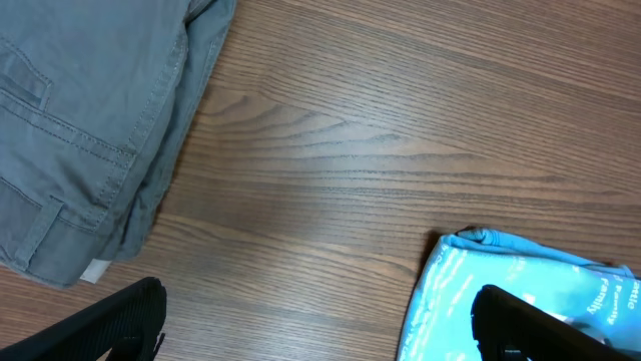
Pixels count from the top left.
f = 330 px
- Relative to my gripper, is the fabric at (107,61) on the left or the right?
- Left.
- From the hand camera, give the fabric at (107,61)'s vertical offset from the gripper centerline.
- Up 0.05 meters.
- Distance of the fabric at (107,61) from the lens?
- Approx. 0.20 meters.
